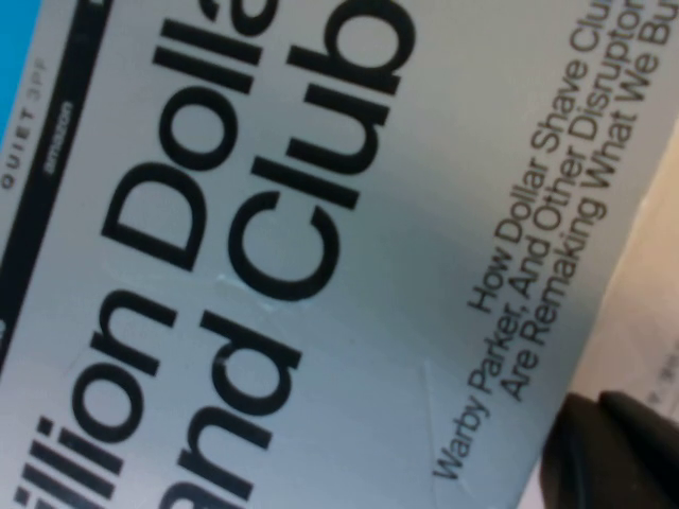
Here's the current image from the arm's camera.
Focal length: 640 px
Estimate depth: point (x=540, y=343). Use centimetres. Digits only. 10.4
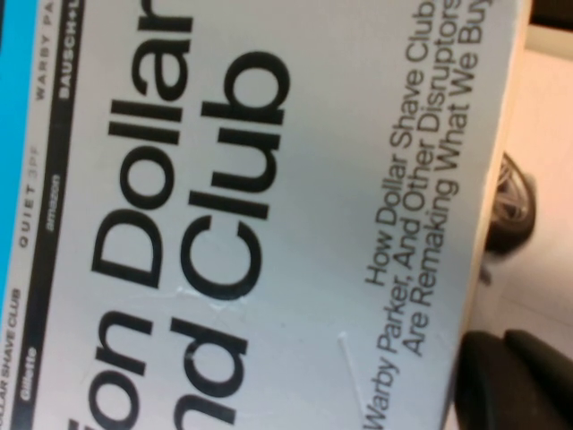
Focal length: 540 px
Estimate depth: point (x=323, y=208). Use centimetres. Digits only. 11.0
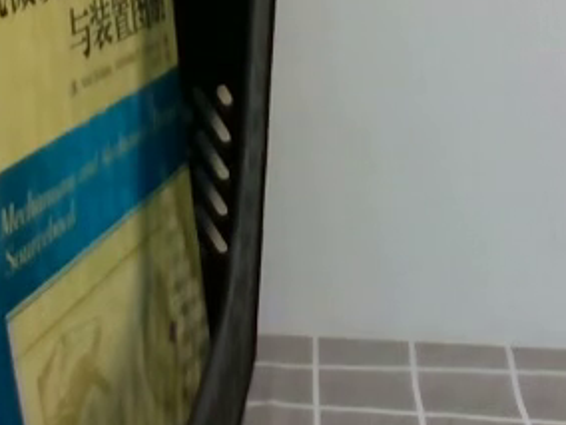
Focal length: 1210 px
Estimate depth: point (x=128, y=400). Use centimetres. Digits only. 46.2
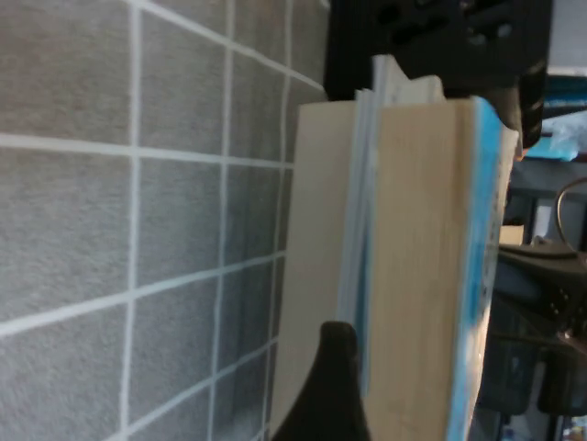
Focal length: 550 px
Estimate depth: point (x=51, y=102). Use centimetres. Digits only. 14.1
